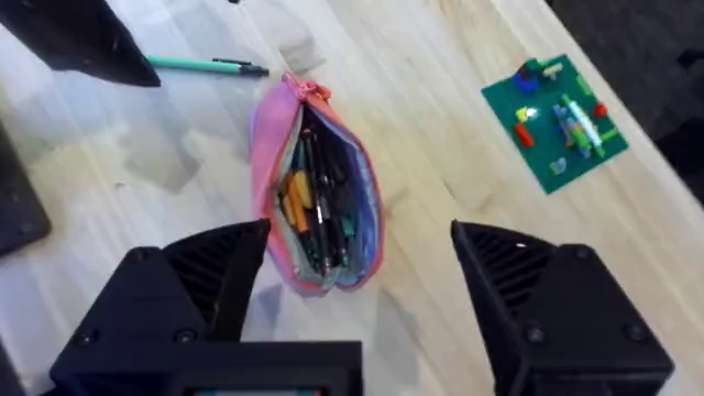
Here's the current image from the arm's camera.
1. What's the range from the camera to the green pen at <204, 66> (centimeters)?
Around 45 cm.
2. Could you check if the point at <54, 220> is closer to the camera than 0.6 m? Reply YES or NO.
YES.
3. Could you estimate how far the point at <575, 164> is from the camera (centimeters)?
Around 52 cm.
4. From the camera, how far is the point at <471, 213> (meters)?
Around 0.47 m.
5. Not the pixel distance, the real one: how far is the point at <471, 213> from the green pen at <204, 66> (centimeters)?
Around 35 cm.
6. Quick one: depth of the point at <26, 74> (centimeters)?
Around 41 cm.
